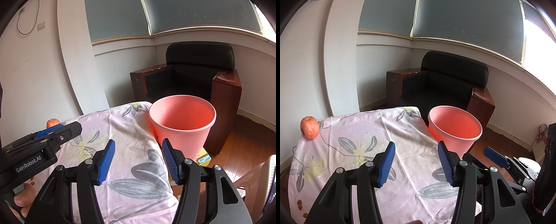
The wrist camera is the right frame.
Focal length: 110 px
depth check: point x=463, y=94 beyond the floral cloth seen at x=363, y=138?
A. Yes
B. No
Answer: A
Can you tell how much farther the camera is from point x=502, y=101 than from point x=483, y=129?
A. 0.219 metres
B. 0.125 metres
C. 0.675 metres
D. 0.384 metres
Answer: D
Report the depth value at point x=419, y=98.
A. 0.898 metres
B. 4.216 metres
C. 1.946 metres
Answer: A
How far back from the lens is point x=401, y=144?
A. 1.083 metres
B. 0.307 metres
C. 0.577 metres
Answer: B
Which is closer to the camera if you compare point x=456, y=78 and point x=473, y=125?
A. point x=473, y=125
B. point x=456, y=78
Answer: A
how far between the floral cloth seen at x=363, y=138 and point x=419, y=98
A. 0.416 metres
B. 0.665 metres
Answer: B
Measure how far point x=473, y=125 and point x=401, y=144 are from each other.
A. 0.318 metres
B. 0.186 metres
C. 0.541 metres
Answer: A
